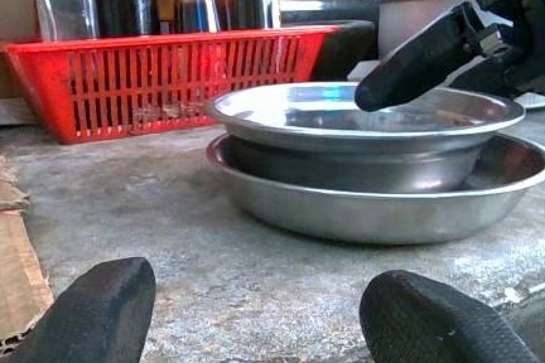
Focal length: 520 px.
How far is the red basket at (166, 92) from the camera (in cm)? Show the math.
Real size: about 8.3 cm
Edge pixels: (164, 35), (168, 128)
Apparent size = sqrt((168 - 164)^2 + (128 - 35)^2) = 93 px
Depth = focal length * real size / apparent size = 520 * 8.3 / 93 = 46.4 cm
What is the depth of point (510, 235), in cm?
23.2
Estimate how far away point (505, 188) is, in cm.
19.8
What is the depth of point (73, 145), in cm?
43.3
